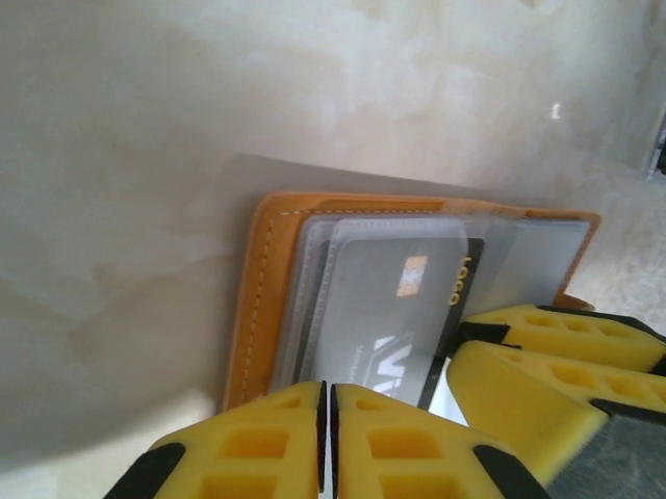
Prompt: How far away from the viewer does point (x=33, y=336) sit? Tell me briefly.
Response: From the viewpoint of this photo, point (x=33, y=336) is 6.7cm away.

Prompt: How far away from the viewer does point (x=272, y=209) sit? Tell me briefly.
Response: From the viewpoint of this photo, point (x=272, y=209) is 7.9cm away.

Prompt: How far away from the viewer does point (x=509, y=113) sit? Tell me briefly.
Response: From the viewpoint of this photo, point (x=509, y=113) is 12.2cm away.

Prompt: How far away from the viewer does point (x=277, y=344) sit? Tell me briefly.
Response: From the viewpoint of this photo, point (x=277, y=344) is 9.1cm away.

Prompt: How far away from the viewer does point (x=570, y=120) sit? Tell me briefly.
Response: From the viewpoint of this photo, point (x=570, y=120) is 14.6cm away.

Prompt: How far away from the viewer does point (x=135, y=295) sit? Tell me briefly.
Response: From the viewpoint of this photo, point (x=135, y=295) is 7.5cm away.

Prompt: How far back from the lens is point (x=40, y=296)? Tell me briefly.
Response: From the viewpoint of this photo, point (x=40, y=296) is 6.5cm away.

